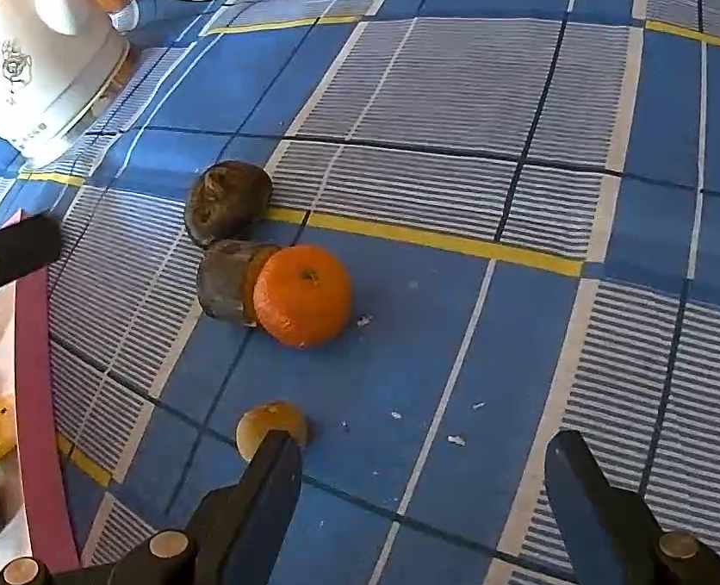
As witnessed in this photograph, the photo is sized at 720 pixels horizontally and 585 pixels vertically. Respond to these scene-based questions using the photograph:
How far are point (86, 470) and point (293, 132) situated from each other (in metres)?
0.211

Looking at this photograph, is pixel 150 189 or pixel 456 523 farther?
pixel 150 189

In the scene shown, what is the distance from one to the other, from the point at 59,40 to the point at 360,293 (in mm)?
349

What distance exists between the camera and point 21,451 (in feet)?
0.694

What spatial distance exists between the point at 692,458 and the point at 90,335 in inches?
11.58

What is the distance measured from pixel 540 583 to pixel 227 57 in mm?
375

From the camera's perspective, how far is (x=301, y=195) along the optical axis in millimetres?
259

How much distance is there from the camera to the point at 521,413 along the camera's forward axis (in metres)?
0.173

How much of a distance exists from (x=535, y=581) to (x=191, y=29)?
47.9 centimetres

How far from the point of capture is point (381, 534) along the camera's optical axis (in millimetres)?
171

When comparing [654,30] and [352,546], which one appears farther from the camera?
[654,30]

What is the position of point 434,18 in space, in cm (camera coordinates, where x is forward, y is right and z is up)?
(28.9, 4.1, 16.7)

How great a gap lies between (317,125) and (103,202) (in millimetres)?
161

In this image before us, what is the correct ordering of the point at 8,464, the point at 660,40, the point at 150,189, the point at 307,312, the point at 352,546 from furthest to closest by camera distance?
the point at 150,189
the point at 8,464
the point at 660,40
the point at 307,312
the point at 352,546

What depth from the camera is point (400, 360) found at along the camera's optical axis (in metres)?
0.200

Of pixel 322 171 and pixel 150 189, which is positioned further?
pixel 150 189

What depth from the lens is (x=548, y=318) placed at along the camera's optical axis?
0.603 ft

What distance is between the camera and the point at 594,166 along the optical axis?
0.668 feet

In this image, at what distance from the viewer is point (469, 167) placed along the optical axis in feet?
0.749

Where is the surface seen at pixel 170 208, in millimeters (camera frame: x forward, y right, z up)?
(294, -112, 48)

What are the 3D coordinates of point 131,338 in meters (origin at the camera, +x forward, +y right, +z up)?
(0.260, -0.121, -0.023)

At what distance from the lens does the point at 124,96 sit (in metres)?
0.406

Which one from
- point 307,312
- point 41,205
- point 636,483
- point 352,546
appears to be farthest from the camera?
point 41,205
